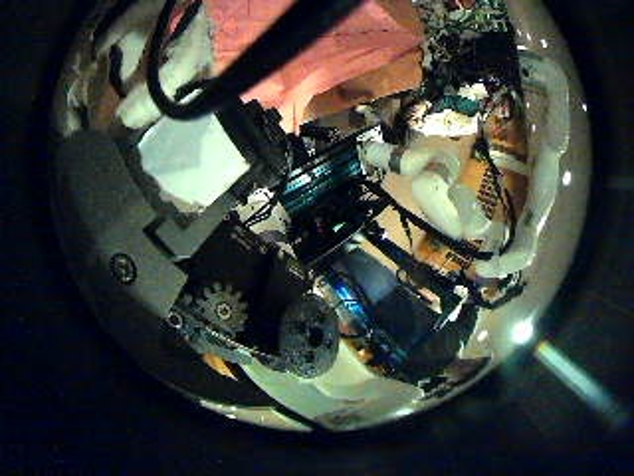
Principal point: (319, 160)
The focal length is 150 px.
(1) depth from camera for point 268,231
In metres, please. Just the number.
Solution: 0.310
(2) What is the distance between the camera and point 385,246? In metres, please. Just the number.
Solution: 0.648
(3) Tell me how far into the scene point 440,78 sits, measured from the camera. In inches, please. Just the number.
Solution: 9.4
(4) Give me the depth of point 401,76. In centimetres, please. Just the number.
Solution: 48.9
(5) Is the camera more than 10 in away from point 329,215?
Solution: yes
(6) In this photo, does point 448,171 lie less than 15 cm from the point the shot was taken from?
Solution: no
